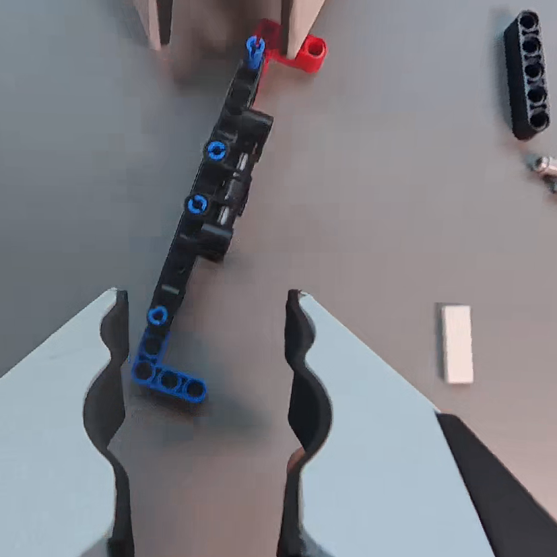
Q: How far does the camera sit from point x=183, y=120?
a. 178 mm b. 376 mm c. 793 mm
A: a
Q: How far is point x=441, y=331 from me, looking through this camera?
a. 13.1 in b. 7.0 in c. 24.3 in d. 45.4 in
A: b
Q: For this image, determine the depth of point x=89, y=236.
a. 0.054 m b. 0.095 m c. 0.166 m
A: c
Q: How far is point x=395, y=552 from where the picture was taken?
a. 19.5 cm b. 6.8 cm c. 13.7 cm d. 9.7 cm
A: b
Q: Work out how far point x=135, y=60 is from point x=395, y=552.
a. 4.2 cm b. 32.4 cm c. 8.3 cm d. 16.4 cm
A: d
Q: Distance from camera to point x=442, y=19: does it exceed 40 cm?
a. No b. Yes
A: a
